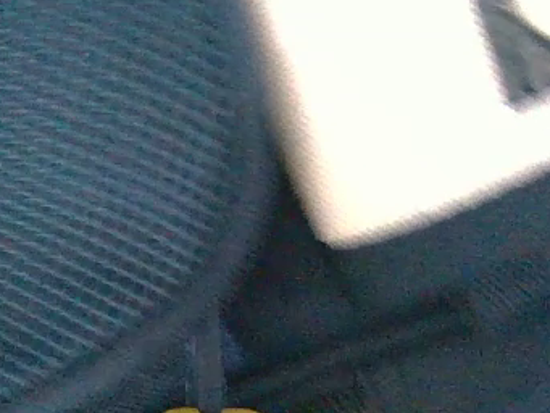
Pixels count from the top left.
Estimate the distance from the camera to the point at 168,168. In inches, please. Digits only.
3.7
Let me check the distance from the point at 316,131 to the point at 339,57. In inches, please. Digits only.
0.5
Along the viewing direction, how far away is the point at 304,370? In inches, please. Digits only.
4.4
